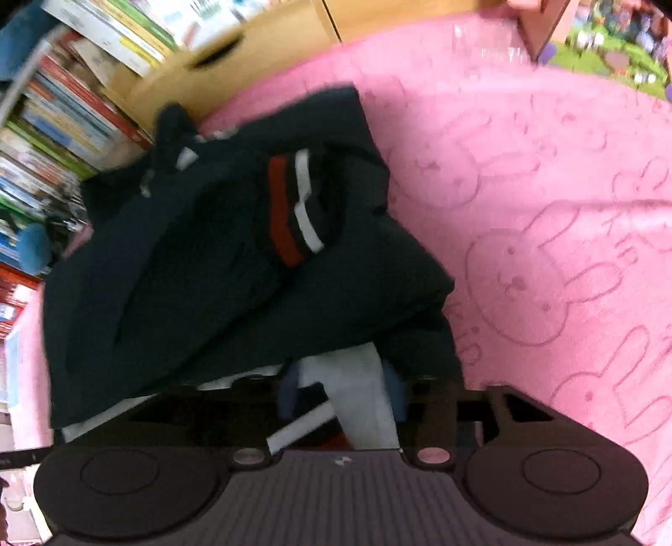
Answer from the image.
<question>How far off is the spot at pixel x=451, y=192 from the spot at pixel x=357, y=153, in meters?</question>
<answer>0.075</answer>
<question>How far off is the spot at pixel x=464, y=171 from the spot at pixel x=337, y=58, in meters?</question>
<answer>0.215</answer>
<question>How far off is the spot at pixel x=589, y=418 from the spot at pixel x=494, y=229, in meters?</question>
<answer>0.146</answer>
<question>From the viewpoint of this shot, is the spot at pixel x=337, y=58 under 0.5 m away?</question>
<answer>Yes</answer>
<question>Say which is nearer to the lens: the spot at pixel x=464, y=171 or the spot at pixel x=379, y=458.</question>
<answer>spot at pixel x=379, y=458</answer>
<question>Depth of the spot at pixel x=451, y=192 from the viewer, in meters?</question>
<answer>0.216</answer>
